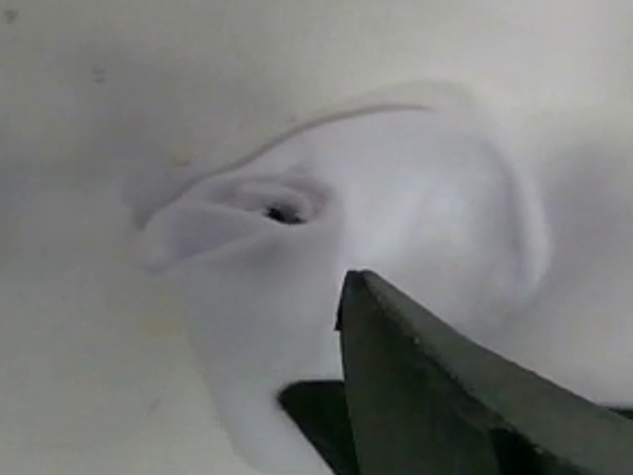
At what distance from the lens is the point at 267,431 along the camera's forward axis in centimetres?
28.4

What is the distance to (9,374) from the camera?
218 mm

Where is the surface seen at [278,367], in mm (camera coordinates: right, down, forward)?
(-12, 40, 273)

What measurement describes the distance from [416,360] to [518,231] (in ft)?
0.708

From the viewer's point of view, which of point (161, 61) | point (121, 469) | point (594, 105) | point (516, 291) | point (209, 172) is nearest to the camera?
point (161, 61)

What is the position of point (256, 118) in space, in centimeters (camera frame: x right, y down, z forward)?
(-1.6, -3.1, 22.8)

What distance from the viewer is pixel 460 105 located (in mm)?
270

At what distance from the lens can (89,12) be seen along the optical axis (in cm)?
18.8

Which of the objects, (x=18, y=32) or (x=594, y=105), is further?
(x=594, y=105)

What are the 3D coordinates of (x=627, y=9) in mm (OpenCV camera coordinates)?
(100, -74, 296)

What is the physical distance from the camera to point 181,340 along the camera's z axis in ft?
0.808

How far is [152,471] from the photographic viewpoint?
0.263 metres

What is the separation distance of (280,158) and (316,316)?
5.7 centimetres

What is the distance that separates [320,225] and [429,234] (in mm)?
46

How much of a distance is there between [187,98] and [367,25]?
56mm

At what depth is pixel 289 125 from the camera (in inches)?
9.27

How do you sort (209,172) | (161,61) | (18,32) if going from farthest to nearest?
(209,172), (161,61), (18,32)

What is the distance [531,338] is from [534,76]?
110 millimetres

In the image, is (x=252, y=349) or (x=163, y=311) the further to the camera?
(x=252, y=349)

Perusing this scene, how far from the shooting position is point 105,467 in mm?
251

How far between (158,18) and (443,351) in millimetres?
123

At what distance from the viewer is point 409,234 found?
0.926 feet

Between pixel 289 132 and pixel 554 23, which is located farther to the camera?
pixel 554 23
